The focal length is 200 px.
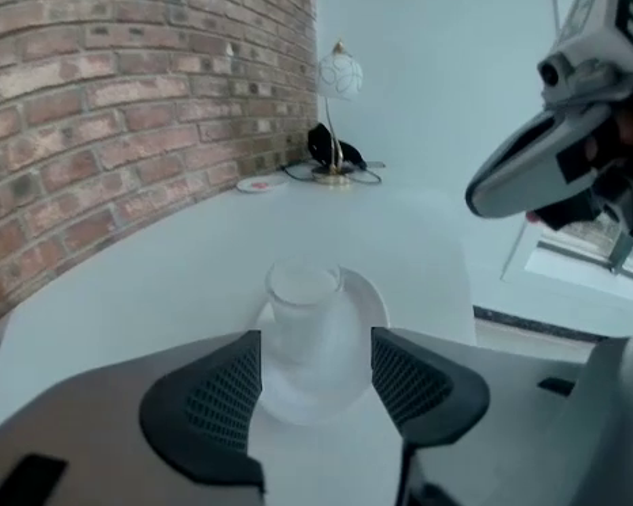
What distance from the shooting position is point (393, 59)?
0.58 metres

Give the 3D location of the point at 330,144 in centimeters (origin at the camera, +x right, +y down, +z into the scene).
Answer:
(5.2, -39.1, 67.6)

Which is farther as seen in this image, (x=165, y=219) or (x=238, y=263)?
(x=165, y=219)

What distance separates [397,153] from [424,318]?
0.78 metres

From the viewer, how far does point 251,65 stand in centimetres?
45.9

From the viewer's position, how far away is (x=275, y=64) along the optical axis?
0.53 meters

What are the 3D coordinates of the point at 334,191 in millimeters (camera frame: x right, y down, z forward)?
(51, -169, 547)

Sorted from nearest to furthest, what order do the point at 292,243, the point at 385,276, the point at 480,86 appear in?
the point at 385,276, the point at 292,243, the point at 480,86

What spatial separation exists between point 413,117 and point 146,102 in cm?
87.1

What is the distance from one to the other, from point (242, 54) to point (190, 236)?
538 millimetres

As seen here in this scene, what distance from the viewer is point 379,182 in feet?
2.07

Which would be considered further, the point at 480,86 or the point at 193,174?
the point at 480,86

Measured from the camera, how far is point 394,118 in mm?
708

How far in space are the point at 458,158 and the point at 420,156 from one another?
15.6 centimetres

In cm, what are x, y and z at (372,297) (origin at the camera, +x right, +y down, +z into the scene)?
(6.6, 5.3, 23.4)

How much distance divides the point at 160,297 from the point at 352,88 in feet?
1.92

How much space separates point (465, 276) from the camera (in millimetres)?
266

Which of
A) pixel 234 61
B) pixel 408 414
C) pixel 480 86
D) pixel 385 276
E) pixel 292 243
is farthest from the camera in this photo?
pixel 480 86

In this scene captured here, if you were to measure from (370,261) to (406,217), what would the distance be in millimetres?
188

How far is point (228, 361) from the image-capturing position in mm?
66

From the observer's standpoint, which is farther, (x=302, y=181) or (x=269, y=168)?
(x=269, y=168)

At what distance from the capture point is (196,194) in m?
0.47

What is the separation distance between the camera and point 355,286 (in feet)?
0.82
